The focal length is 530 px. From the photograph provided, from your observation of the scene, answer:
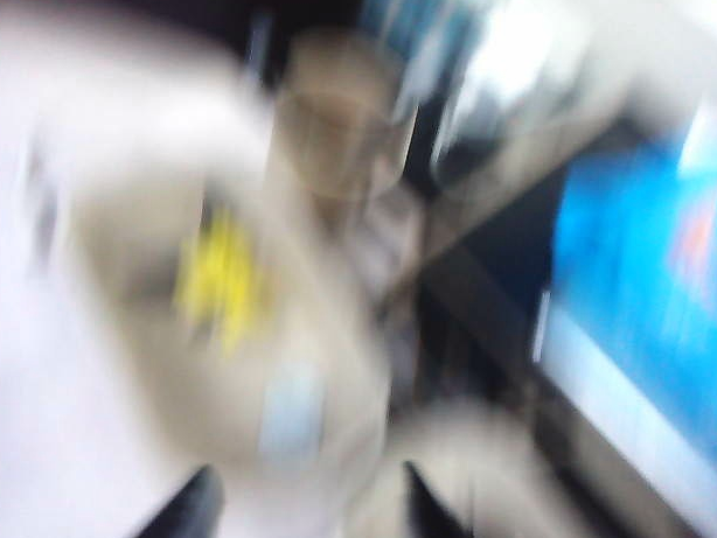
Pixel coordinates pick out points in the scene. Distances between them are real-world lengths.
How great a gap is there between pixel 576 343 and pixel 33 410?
0.25 metres

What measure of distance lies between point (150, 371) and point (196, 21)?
0.20m

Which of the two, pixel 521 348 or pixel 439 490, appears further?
pixel 439 490

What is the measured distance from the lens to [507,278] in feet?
0.79

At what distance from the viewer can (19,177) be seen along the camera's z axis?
29.2 centimetres

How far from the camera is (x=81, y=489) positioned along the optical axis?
24.1cm

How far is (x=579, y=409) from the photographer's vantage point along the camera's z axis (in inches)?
9.21

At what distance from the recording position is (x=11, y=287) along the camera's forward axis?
0.27 m

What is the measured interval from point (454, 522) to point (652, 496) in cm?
25.2

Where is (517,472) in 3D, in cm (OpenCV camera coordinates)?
(7.9, 10.1, 26.6)

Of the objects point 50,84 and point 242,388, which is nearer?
point 242,388

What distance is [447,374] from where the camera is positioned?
276 millimetres

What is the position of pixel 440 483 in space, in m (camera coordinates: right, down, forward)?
(0.045, 0.116, 0.290)

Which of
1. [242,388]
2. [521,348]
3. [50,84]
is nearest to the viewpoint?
[521,348]

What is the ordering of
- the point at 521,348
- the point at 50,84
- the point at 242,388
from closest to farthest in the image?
the point at 521,348, the point at 242,388, the point at 50,84

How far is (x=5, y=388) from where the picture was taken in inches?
9.76

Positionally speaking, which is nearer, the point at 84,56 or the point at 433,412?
the point at 433,412

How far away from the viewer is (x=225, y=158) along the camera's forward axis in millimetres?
293

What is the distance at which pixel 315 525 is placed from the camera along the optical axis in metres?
0.27

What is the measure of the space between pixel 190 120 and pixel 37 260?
0.415ft

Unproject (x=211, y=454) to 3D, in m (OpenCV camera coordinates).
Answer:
(-0.072, 0.091, 0.263)

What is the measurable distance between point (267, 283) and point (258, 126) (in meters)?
0.12

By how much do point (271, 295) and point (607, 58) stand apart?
0.936 feet
